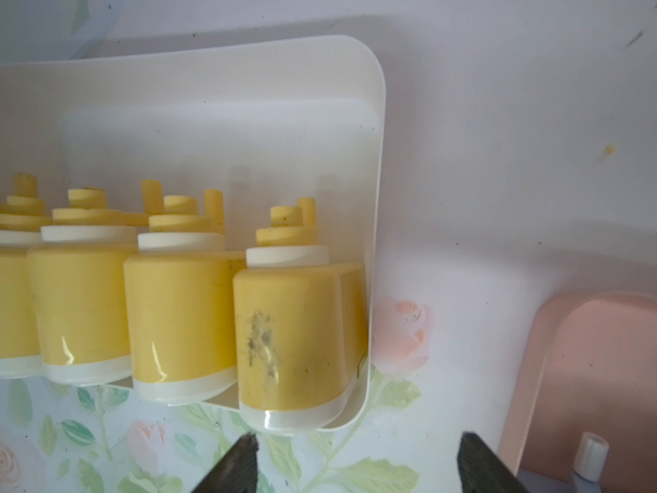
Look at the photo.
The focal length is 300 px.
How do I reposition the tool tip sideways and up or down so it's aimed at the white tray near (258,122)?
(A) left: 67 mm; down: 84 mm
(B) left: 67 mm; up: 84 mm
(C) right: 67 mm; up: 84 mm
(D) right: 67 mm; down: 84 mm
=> (B) left: 67 mm; up: 84 mm
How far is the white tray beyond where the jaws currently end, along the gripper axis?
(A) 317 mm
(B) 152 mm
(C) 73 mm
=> (B) 152 mm
